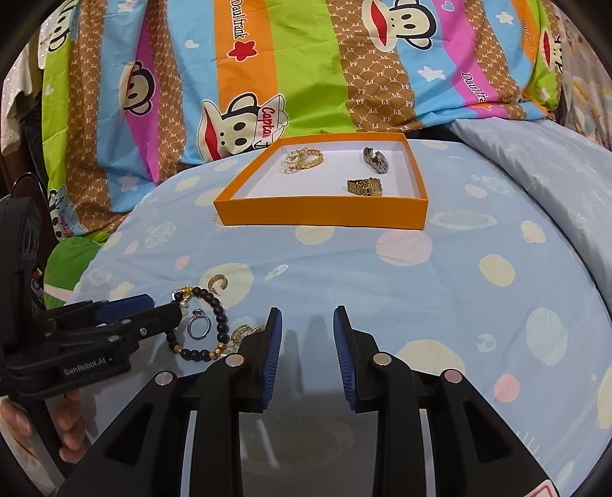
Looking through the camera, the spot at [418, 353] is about 12 centimeters away.
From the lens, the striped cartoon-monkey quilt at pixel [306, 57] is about 38 centimeters away.
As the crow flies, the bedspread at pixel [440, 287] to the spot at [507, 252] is 8 centimeters.
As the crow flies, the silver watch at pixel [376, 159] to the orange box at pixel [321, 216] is 14 centimeters.
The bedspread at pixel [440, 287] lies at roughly 15 centimeters from the camera.
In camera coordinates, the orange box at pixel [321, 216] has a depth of 21 centimeters.
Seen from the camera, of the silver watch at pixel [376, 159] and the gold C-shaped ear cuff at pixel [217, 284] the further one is the silver watch.
